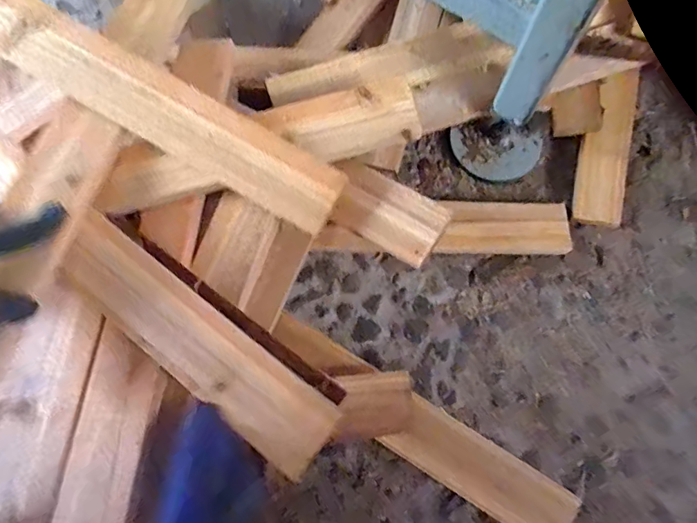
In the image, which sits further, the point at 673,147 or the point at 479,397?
the point at 673,147

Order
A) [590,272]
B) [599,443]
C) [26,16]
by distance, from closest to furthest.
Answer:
1. [26,16]
2. [599,443]
3. [590,272]

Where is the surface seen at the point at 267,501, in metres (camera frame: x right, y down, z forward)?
(-0.082, 0.245, 0.477)

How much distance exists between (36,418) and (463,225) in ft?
1.487

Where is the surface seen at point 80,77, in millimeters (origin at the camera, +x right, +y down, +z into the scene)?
(-245, -168, 428)

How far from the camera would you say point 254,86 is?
0.579 metres

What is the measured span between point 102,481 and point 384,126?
1.267 feet

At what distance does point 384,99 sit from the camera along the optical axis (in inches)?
17.78

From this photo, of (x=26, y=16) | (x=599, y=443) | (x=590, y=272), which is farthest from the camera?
(x=590, y=272)

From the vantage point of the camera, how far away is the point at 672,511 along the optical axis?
0.476 m

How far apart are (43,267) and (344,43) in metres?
0.417

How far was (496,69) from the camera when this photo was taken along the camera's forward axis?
0.518 meters

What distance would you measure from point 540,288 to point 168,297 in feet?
1.318

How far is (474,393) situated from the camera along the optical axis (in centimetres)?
50.9

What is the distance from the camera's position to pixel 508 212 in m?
0.547

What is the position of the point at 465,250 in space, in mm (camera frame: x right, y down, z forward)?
(136, -13, 547)

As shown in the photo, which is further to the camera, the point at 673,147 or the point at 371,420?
the point at 673,147

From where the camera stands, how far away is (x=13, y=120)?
52.5cm

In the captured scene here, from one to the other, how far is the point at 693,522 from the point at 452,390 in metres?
0.268

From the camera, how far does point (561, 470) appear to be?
1.589ft

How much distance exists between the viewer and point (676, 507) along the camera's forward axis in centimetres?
47.9

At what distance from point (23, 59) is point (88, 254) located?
0.625 ft
